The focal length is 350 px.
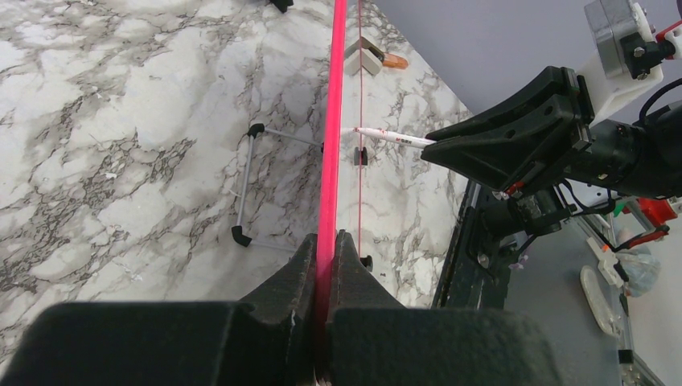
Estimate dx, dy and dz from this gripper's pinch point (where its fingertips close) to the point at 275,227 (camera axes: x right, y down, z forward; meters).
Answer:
(-0.071, 0.016, 0.247)

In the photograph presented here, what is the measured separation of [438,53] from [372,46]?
24.1 cm

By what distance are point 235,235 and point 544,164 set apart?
29.6 centimetres

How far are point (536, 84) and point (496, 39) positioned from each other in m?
0.52

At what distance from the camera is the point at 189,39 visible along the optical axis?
16.74 inches

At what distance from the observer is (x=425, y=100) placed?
27.67 inches

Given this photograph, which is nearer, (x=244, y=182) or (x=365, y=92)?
(x=244, y=182)

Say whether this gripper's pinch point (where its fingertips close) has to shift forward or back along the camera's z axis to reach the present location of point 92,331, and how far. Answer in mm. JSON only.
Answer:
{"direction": "back", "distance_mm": 118}

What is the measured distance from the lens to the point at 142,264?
12.06 inches

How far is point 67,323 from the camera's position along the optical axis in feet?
0.10

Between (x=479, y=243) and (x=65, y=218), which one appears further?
(x=479, y=243)

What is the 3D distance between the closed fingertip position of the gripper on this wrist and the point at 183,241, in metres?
0.24

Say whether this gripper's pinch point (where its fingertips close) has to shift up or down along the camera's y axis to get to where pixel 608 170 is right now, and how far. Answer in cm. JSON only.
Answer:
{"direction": "up", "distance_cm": 4.1}

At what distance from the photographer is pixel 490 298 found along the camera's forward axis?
0.58 m

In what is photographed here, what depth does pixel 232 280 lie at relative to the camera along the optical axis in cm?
34.7

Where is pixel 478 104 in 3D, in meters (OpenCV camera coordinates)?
(0.319, -0.218, 0.821)

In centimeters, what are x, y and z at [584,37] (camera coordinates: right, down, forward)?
(45.6, -30.4, 65.4)

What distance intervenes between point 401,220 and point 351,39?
1.134 feet

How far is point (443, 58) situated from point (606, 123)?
56.2 cm

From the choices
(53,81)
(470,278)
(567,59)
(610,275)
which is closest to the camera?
(53,81)

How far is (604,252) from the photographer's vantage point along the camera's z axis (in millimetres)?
879

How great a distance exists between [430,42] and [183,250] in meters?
0.69

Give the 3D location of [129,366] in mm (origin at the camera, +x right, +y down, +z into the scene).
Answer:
(-19, 15, 30)

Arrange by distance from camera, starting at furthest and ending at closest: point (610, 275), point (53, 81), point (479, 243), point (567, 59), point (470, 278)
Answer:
point (610, 275) > point (567, 59) > point (479, 243) > point (470, 278) > point (53, 81)

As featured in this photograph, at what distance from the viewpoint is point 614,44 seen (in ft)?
0.71

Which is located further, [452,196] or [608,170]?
[452,196]

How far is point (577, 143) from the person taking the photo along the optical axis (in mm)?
247
